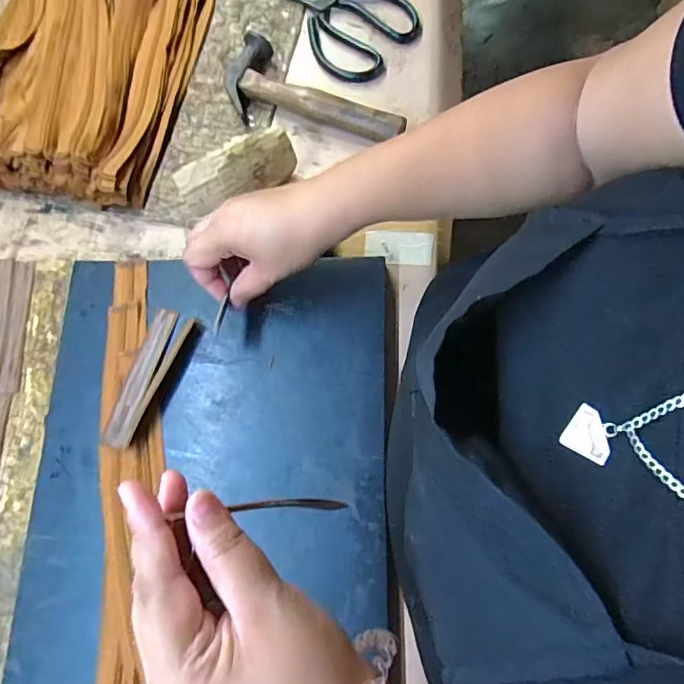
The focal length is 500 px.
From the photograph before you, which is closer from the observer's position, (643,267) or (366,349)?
(643,267)

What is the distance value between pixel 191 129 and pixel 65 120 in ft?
0.378

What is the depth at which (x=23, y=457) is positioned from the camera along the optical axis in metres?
0.480

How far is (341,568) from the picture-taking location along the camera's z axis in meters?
0.412

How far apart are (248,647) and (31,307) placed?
418 mm

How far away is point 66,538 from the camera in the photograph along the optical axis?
0.438m

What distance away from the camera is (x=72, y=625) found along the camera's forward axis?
0.422 m

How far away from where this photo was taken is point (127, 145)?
1.672 feet

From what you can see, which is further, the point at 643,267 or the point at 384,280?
the point at 384,280

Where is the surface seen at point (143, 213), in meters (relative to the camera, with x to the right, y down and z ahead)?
(-0.197, -0.131, 0.530)

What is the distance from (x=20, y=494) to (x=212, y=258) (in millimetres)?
279

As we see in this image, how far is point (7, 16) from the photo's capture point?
60.2 centimetres

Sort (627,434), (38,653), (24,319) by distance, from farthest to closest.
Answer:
(24,319), (38,653), (627,434)

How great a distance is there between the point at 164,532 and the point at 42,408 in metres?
0.319

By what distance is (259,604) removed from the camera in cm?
22.5

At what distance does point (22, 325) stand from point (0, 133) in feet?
0.595

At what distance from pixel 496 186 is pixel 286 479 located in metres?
0.286

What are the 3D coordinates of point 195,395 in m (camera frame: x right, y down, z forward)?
(-0.126, 0.047, 0.460)

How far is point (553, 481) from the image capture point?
0.686 feet

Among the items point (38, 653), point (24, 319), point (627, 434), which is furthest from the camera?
point (24, 319)

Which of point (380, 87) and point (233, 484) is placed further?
point (380, 87)

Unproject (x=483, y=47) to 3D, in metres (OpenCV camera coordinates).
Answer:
(0.418, -0.864, 1.430)

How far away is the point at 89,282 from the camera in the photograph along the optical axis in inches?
19.71
